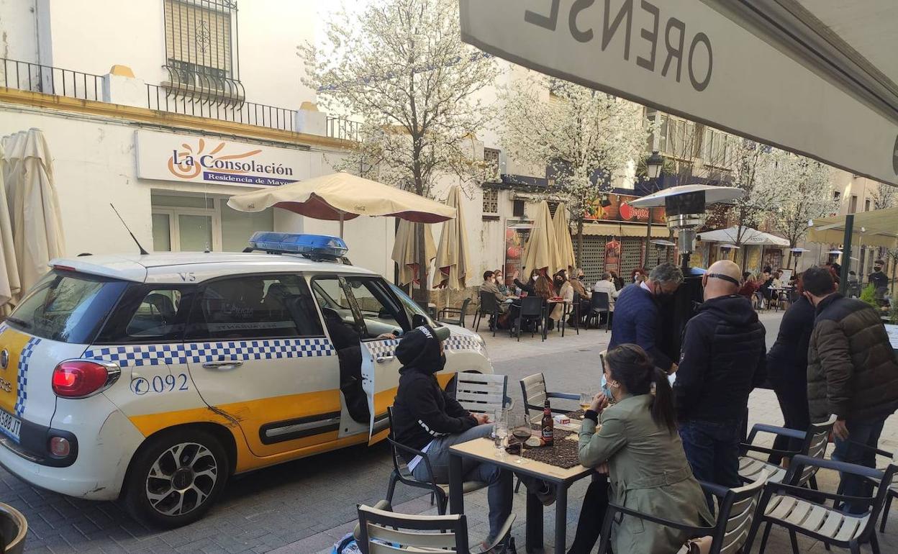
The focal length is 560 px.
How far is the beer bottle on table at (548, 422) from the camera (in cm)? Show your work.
Edge pixels: (547, 399), (547, 446)
Physical size ≈ 29.2 cm
Size in pixels = 446 − 399 = 47 px
Depth = focal length × physical size ÷ size in pixels = 560 × 29.2 ÷ 47 = 347.9 cm
